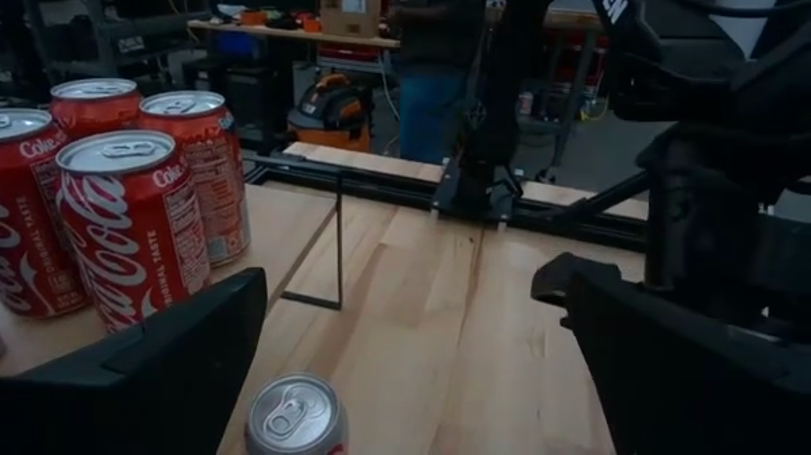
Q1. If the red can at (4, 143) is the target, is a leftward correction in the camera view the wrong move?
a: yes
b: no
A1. b

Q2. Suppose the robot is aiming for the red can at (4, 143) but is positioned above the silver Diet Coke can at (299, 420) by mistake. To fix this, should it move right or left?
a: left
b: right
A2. a

